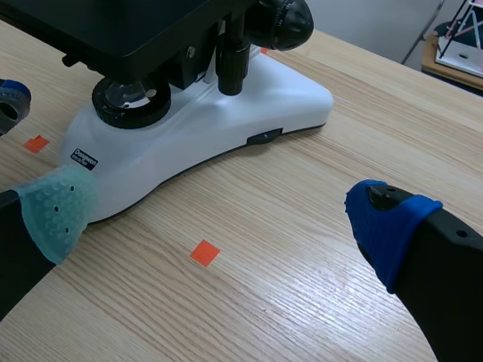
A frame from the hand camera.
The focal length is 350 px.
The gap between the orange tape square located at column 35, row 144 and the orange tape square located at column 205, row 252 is 196mm.
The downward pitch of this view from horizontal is 55 deg.
